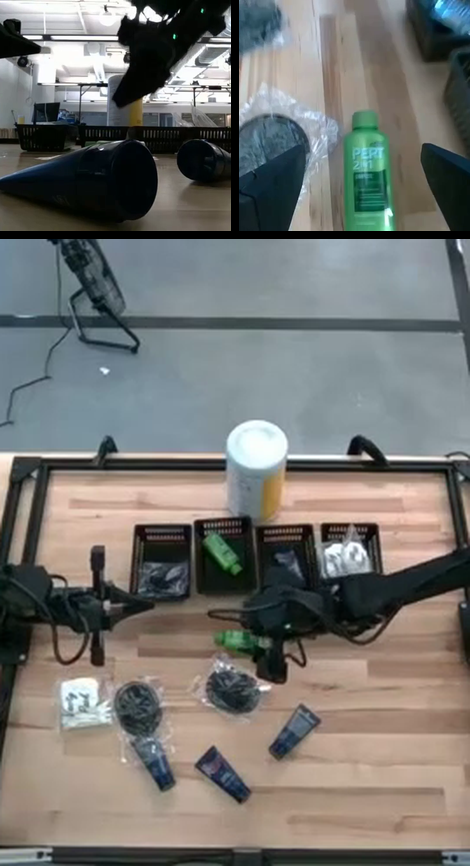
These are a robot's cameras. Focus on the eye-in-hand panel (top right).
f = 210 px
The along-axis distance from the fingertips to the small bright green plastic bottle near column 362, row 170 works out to 4 centimetres.
